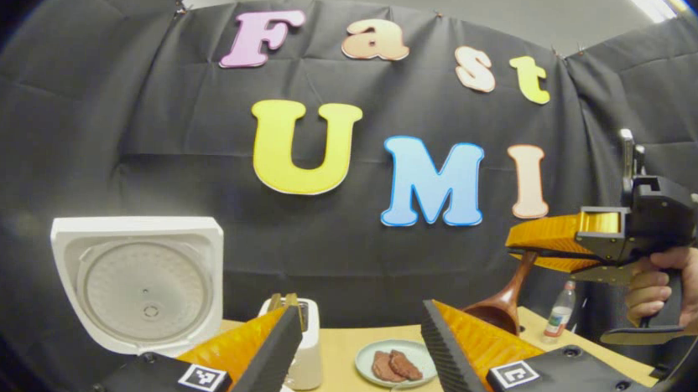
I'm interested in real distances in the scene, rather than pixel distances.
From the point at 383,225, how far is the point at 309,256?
25.6 centimetres

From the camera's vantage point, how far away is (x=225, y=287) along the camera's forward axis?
2.516ft

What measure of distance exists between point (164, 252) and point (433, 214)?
29.66 inches

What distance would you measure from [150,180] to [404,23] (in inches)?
46.08

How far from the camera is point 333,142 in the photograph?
82.3 centimetres

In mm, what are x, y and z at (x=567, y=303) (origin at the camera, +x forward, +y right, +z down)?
(505, 612, 350)

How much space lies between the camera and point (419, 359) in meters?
0.552

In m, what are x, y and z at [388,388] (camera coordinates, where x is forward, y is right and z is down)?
(0.451, 0.085, 0.495)

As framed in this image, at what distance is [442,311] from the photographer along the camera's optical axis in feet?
0.417

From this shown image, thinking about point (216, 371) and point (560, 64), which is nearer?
point (216, 371)

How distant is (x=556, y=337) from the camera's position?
500mm

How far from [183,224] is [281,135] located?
0.561m

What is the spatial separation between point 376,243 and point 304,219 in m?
0.241

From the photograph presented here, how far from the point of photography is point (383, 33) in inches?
33.61

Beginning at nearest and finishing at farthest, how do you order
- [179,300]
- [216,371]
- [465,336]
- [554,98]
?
1. [216,371]
2. [465,336]
3. [179,300]
4. [554,98]

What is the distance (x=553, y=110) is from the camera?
881 millimetres

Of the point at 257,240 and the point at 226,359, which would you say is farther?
the point at 257,240

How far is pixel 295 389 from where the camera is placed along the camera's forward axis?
427 millimetres

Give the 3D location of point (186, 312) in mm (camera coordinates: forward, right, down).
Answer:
(334, -263, 213)

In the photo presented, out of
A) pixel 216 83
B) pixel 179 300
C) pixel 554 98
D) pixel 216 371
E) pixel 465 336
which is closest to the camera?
pixel 216 371

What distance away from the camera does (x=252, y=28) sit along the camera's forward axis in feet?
2.669

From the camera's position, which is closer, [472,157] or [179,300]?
[179,300]

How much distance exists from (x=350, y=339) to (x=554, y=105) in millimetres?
1338
